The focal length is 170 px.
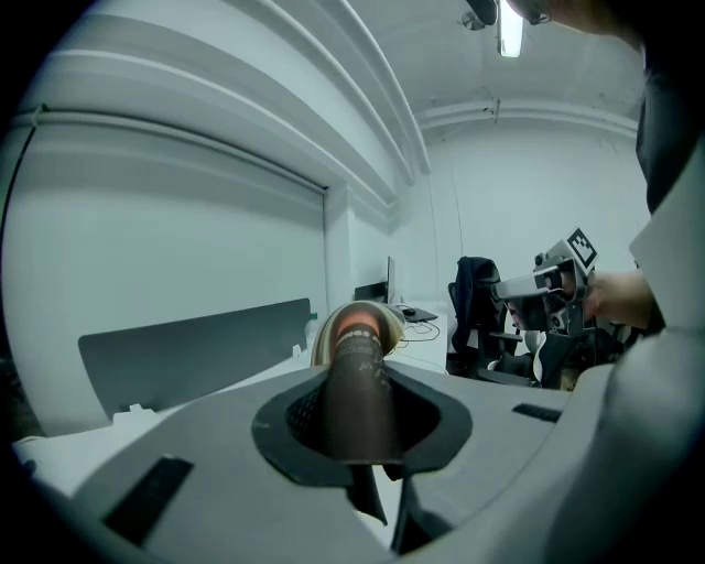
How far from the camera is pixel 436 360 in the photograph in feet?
1.977

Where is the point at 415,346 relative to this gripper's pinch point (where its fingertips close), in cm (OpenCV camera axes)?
(28.8, 27.1, 64.2)

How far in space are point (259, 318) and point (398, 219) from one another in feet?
6.422

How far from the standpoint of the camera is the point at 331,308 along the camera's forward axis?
126.5cm

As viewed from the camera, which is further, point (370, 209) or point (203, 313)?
point (370, 209)

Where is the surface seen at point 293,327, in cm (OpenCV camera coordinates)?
(-26.2, 20.4, 67.2)

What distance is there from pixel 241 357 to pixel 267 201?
80.3 cm

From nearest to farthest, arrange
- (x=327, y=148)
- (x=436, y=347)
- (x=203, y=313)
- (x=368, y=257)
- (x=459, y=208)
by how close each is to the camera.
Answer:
(x=203, y=313) < (x=436, y=347) < (x=327, y=148) < (x=368, y=257) < (x=459, y=208)

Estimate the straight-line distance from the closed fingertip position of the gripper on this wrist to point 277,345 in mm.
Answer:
617

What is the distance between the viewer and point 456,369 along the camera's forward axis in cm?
126.6

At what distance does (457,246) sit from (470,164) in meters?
1.054

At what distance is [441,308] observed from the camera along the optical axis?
1.437 m

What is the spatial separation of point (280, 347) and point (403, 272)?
1.726m

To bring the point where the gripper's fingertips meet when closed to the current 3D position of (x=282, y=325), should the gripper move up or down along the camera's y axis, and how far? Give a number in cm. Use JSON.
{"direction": "down", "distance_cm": 12.9}

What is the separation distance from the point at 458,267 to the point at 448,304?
0.791 m

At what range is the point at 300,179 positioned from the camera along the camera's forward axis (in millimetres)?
993

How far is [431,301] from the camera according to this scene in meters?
1.867

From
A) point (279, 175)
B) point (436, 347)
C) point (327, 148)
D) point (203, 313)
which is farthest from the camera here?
point (327, 148)

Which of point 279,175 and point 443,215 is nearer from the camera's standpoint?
point 279,175

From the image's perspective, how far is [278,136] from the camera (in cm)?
63.4

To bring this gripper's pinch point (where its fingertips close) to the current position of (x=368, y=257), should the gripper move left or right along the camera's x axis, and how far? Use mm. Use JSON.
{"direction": "right", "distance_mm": 116}

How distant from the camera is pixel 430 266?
1.878 meters

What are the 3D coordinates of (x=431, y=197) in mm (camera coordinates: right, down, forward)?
(935, -1011, 1815)

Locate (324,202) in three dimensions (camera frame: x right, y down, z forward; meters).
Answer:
(-0.245, -0.628, 1.256)

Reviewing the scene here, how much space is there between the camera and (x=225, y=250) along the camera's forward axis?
2.124 ft

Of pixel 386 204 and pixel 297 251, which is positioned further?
pixel 386 204

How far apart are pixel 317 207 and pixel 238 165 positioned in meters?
0.627
